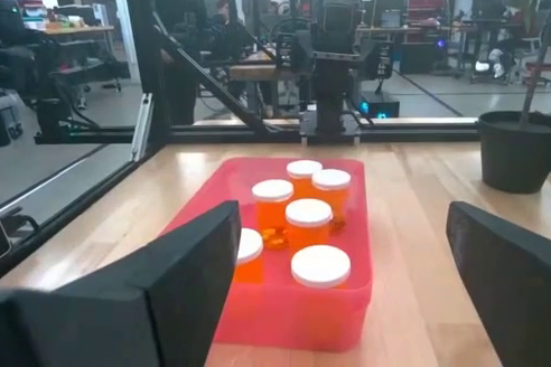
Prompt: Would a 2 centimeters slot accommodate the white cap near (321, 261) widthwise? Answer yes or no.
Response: no

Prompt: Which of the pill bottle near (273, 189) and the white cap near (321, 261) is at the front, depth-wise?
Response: the white cap

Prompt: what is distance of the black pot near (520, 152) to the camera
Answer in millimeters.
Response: 496 millimeters

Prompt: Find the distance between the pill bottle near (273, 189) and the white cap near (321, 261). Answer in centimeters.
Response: 13.4 centimeters

